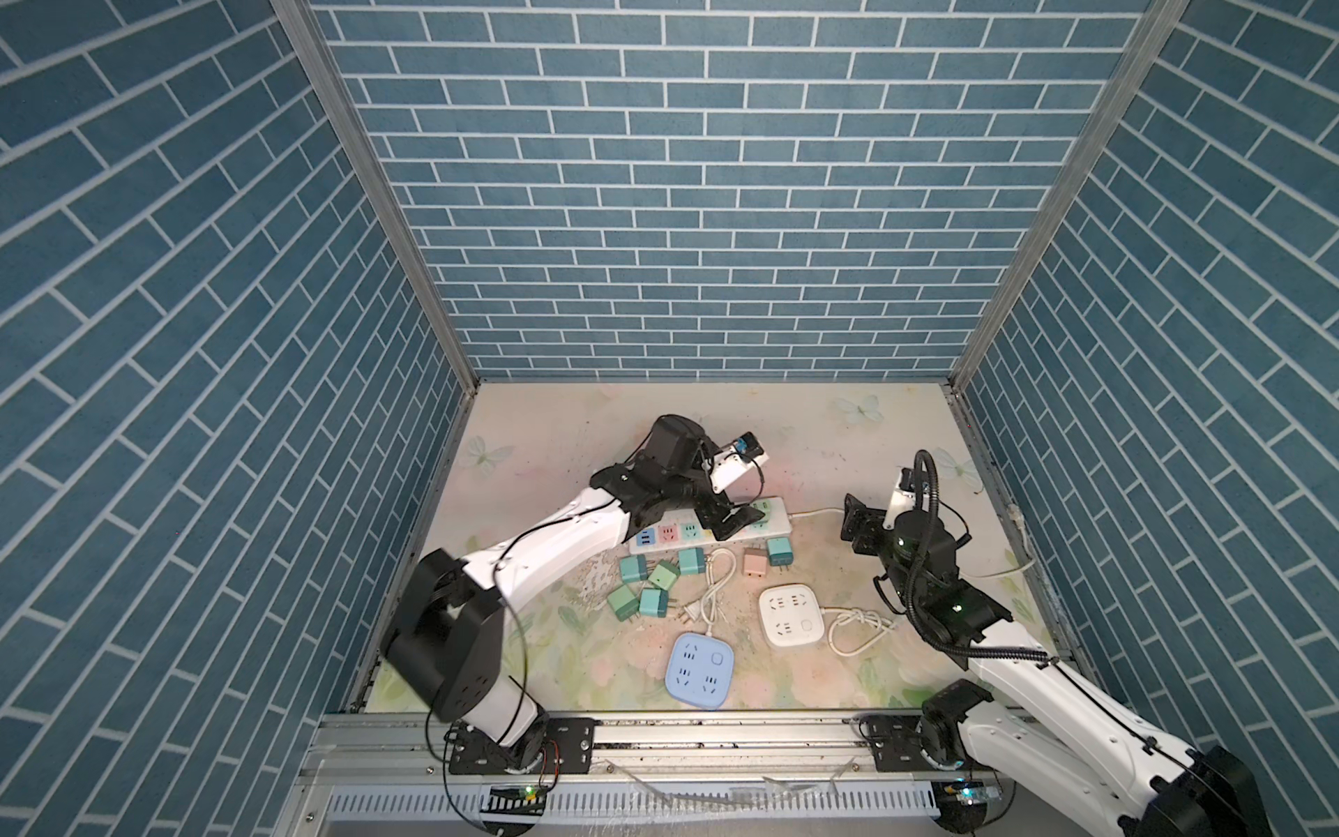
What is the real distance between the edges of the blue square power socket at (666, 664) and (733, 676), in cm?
10.5
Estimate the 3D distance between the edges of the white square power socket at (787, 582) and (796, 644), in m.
0.098
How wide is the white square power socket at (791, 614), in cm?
10.6
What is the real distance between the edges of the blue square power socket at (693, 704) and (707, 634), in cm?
10.1
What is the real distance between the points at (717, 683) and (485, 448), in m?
0.683
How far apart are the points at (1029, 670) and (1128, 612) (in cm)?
43.2
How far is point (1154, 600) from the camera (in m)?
0.742
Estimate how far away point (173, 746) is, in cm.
55.1
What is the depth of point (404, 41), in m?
0.751
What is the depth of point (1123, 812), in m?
0.470
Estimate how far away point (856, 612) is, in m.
0.863
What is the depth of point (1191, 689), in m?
0.692
